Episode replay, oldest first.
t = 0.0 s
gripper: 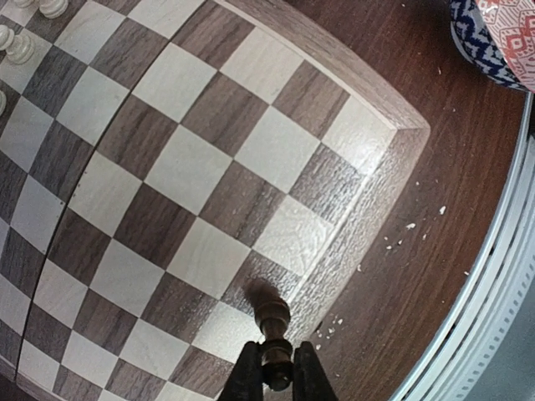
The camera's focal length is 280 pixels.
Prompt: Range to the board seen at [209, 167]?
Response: approx. 12.2 cm

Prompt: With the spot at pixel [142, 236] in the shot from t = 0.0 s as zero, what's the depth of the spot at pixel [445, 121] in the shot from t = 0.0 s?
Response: approx. 5.7 cm

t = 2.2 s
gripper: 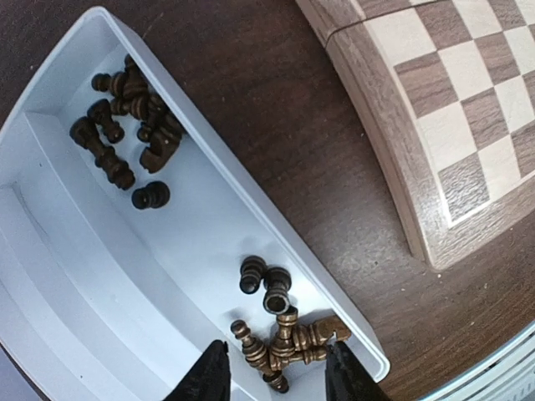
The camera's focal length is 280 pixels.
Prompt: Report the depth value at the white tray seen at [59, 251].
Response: approx. 17.0 cm

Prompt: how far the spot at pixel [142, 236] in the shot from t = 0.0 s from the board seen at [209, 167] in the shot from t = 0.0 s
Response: approx. 4.5 cm

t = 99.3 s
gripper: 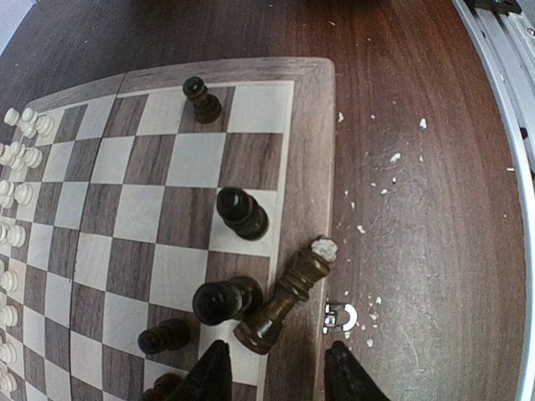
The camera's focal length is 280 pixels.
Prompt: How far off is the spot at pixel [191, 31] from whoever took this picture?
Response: approx. 20.2 cm

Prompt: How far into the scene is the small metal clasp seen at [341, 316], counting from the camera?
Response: approx. 13.6 cm

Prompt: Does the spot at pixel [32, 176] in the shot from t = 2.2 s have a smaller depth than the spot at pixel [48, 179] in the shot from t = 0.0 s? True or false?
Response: false

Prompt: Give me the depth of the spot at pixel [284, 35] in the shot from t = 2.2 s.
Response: approx. 14.3 cm

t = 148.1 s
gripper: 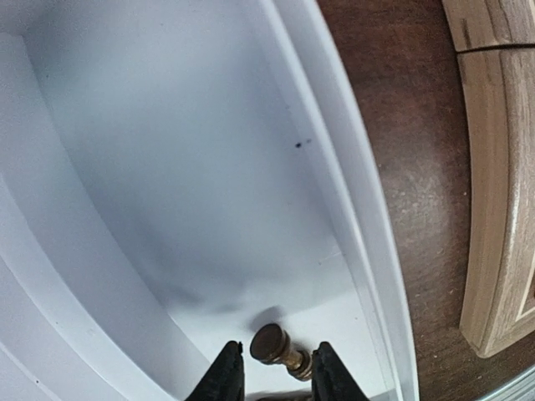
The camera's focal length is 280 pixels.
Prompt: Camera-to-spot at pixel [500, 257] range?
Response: approx. 8.3 cm

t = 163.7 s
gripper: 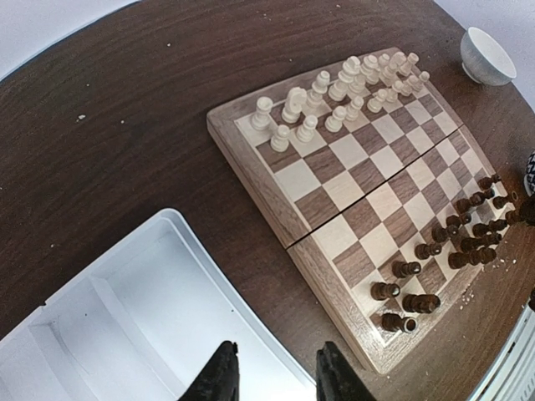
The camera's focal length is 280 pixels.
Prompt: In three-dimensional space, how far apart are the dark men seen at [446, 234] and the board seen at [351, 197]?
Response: approx. 10.4 cm

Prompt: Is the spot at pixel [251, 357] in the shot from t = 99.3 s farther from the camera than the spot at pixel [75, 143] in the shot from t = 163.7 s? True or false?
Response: false

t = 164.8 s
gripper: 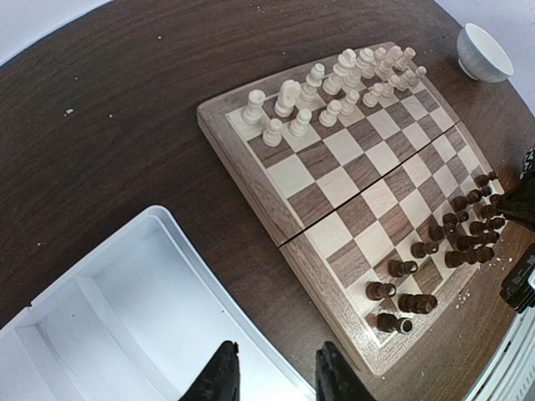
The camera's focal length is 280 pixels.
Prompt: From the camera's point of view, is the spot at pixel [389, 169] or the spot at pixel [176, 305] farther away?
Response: the spot at pixel [389, 169]

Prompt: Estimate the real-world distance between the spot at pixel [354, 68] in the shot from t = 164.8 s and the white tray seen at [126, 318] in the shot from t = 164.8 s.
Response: approx. 31.6 cm

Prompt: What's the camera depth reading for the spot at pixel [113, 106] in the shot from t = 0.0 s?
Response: approx. 10.9 cm

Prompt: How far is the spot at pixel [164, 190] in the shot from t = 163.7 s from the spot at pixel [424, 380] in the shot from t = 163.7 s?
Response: approx. 32.2 cm

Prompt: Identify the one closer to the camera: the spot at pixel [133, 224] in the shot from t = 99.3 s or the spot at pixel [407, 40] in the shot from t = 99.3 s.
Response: the spot at pixel [133, 224] in the shot from t = 99.3 s

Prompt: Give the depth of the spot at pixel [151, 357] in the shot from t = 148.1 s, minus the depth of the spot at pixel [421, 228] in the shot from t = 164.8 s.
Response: -15.7 cm

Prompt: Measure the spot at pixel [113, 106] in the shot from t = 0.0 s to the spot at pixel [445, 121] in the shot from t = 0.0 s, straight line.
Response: approx. 21.2 cm

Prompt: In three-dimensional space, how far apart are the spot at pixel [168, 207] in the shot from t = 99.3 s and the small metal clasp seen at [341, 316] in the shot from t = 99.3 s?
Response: approx. 10.5 cm

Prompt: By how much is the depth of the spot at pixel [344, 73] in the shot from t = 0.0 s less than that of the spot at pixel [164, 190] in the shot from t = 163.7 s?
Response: 11.3 cm

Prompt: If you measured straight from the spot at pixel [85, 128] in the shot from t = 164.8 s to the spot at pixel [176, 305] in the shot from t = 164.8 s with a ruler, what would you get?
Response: approx. 19.6 cm

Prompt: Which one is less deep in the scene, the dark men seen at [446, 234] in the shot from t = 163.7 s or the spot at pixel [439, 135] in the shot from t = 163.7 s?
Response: the dark men seen at [446, 234] in the shot from t = 163.7 s

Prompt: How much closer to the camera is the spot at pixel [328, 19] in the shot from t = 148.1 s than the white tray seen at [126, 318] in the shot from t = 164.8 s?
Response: 12.2 cm

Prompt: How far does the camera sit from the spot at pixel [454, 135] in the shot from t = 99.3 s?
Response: approx. 15.0 cm

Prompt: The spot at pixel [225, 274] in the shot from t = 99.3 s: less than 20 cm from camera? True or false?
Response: true

